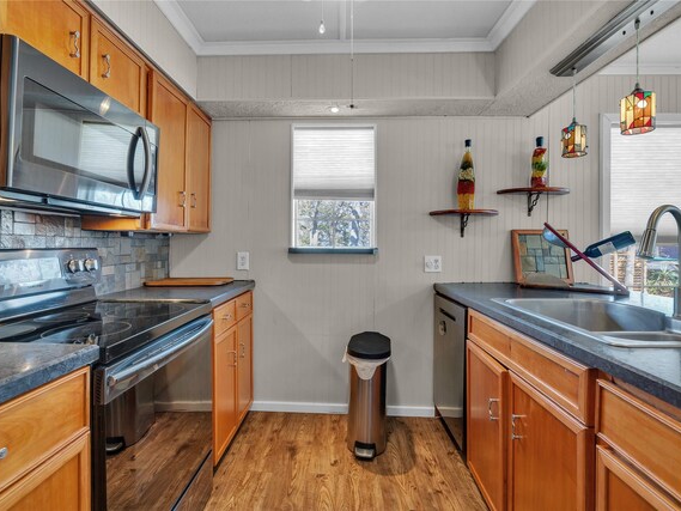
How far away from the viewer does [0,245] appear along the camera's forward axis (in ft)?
4.08

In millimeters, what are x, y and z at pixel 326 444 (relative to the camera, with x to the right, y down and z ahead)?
(-90, 1135, 2078)

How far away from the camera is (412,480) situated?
5.88ft

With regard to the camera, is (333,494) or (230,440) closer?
(333,494)

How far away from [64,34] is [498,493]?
2396 millimetres

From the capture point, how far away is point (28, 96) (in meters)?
0.97

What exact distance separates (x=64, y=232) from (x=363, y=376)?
1.66 meters

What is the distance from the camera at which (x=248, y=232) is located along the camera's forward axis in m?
2.50

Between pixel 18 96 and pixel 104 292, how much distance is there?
111 cm

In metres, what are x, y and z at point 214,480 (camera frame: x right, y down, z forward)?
(-0.65, 1.15, 1.75)

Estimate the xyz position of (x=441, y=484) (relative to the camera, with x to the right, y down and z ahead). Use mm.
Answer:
(506, 1158, 1772)

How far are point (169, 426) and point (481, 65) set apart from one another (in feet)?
8.25

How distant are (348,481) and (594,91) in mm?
2909

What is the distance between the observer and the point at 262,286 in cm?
249

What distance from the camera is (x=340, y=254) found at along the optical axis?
8.10ft

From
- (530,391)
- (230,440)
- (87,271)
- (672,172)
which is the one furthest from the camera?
(672,172)

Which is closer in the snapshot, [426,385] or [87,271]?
[87,271]

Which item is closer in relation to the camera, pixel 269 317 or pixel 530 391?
pixel 530 391

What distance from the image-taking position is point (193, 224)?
219 centimetres

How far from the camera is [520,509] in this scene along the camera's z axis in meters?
1.27

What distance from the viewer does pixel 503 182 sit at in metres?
2.47

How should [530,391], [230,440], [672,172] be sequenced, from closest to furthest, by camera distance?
[530,391], [230,440], [672,172]

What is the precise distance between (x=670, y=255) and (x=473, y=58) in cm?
188
